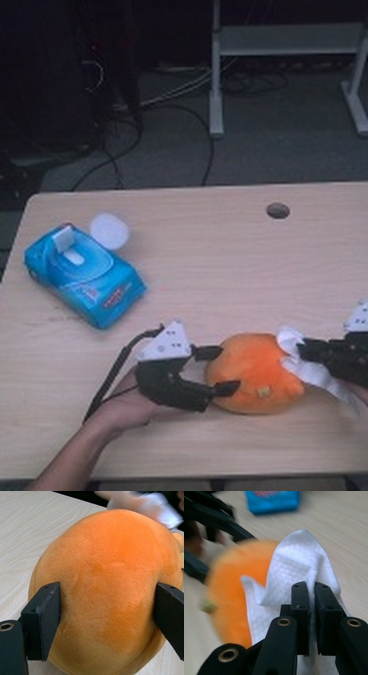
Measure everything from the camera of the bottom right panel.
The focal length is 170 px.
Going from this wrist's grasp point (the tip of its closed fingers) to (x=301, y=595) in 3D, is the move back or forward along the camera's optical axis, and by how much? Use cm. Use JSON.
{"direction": "back", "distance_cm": 2.4}

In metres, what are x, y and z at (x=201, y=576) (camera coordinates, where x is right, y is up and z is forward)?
(-0.068, 0.006, 0.161)

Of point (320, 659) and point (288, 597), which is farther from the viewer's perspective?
point (288, 597)

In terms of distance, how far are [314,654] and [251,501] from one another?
0.352 m

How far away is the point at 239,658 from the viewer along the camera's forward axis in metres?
0.054

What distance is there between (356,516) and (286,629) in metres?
0.333

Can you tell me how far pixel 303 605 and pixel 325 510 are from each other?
0.335 m

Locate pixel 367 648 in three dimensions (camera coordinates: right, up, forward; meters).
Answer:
(0.029, -0.021, 0.051)

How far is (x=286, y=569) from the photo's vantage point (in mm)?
134

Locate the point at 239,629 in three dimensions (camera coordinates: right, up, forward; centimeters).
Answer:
(-2.6, -3.4, 12.5)

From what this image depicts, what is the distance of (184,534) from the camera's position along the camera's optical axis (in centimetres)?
21.6

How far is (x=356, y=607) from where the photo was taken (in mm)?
200

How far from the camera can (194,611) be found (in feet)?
0.816

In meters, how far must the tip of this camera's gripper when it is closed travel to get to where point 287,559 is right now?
0.037

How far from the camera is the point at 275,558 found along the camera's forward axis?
0.138 meters

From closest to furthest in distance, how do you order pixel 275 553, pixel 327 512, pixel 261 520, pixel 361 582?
pixel 275 553 → pixel 361 582 → pixel 327 512 → pixel 261 520

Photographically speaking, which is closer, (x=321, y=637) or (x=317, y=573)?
(x=321, y=637)

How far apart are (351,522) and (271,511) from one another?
6.70 inches

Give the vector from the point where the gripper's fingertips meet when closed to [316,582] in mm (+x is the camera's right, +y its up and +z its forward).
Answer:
(8, 7, 1)

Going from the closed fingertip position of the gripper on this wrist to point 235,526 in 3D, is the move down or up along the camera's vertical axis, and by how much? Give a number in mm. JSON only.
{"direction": "up", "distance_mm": 73}

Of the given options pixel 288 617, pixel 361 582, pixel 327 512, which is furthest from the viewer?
pixel 327 512

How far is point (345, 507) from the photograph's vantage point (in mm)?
343

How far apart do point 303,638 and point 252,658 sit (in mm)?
25

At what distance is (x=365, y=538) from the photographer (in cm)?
27.4

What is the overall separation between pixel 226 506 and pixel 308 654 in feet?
0.666

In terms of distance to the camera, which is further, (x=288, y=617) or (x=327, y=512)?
(x=327, y=512)

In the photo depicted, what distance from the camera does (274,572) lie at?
0.429 feet
